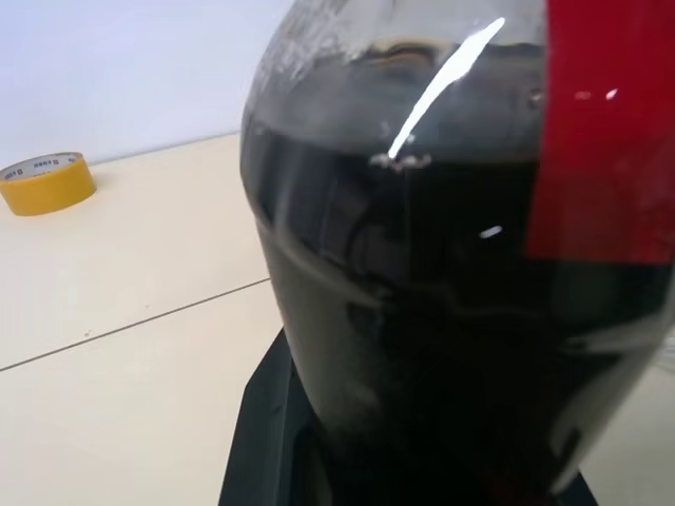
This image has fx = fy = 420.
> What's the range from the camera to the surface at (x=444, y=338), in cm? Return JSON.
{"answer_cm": 8.8}
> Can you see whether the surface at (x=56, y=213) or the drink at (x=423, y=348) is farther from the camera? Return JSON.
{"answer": "surface at (x=56, y=213)"}
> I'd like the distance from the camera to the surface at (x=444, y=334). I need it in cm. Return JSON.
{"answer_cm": 8.9}
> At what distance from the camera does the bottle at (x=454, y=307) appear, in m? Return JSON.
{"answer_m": 0.094}
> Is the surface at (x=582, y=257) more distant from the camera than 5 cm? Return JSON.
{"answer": true}
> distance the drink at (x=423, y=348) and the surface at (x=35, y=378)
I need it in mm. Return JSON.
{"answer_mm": 224}
